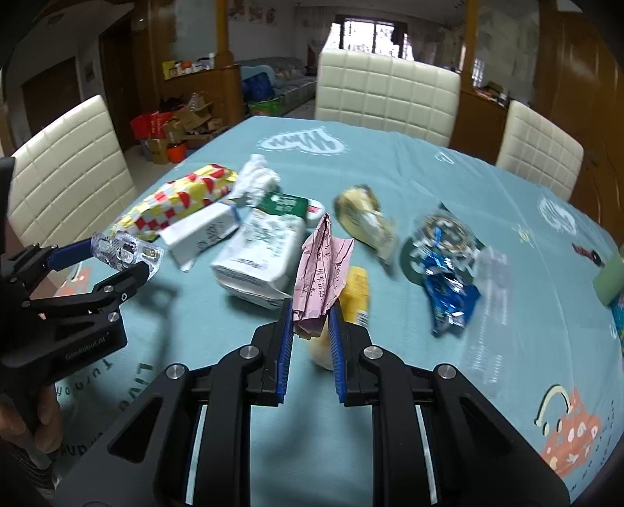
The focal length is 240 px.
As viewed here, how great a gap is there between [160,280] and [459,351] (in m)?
0.283

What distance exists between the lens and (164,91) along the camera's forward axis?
1.781 m

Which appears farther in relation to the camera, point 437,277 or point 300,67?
point 300,67

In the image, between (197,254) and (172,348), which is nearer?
(172,348)

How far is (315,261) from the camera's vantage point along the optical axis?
0.128 meters

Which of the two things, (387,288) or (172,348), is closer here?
(172,348)

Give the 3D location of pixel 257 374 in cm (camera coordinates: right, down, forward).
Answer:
(-1.7, 4.0, 6.9)

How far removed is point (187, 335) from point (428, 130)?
0.694 metres

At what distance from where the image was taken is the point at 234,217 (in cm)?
24.2

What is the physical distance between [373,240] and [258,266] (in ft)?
0.366

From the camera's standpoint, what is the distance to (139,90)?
1696 mm

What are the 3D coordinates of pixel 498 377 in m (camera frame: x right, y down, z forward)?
(0.148, 0.100, 0.126)

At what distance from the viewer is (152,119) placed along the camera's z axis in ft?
5.672

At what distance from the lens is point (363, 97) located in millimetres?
551

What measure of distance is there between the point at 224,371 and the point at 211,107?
8.109ft

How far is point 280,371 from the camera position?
70mm

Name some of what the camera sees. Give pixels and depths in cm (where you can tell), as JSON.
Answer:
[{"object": "blue wrapper", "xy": [448, 296], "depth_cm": 18.0}, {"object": "clear tray", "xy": [491, 305]}, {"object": "blister pack", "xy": [126, 251], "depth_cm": 15.1}, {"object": "crumpled pink paper", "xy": [322, 269], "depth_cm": 12.3}]

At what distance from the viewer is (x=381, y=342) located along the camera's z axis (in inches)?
6.81
